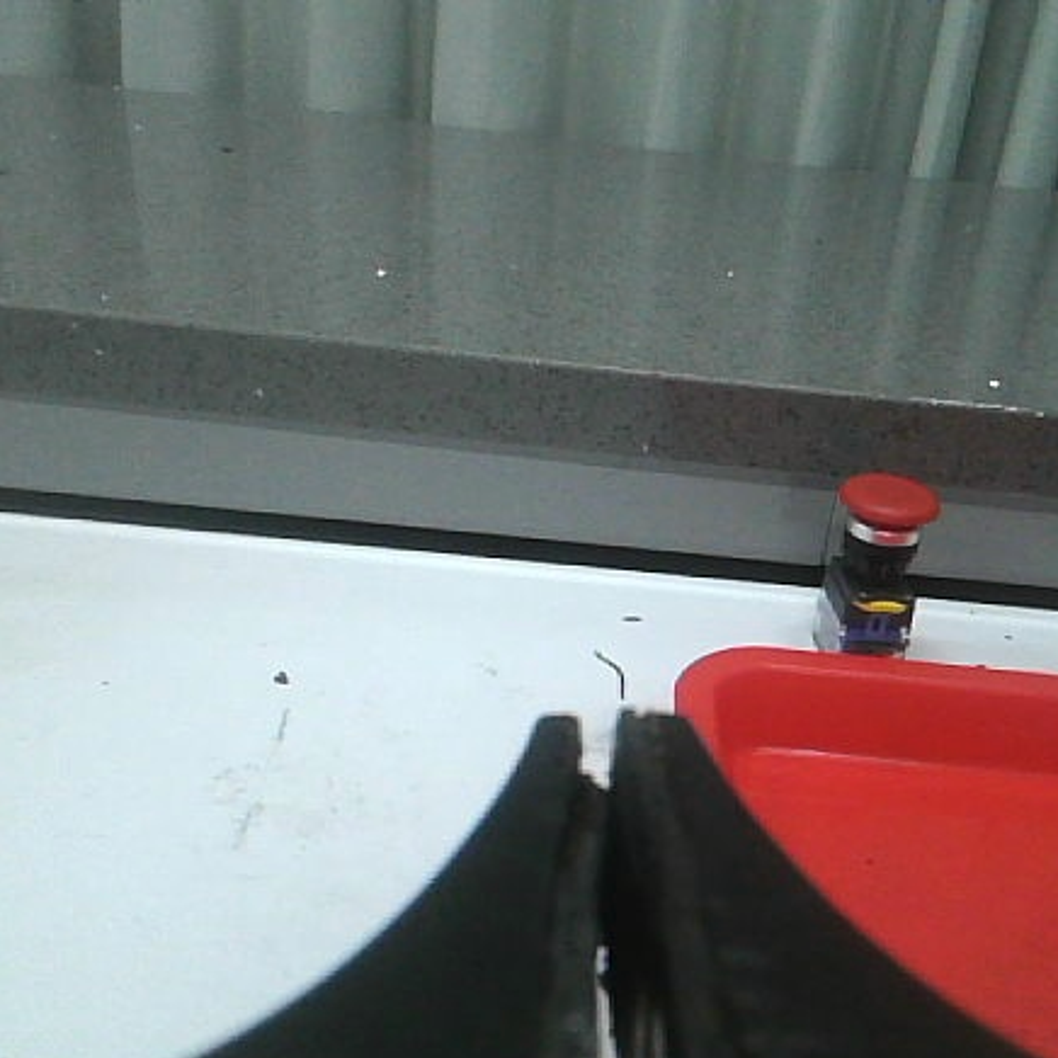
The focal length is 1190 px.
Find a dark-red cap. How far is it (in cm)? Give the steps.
Position in the image: (884, 498)
Edges: (840, 497), (939, 506)
Apparent size = √((939 - 840)² + (506 - 497)²) = 99 px
Physical size ≈ 3.8 cm
Depth = focal length · physical size / apparent size = 1190 · 3.8 / 99 = 45.7 cm
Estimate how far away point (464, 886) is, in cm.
8.6
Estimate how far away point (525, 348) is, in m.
0.52
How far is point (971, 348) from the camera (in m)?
0.60
